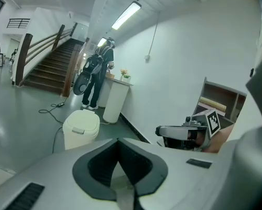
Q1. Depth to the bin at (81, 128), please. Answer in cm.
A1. 39.6 cm

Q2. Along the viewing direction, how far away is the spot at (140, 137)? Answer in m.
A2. 1.249 m

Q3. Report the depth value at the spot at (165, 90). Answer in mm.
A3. 1052 mm

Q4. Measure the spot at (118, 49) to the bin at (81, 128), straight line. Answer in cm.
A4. 334.7 cm

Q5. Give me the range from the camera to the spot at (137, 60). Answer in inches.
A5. 64.1 in

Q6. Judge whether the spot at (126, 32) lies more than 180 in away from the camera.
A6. nope

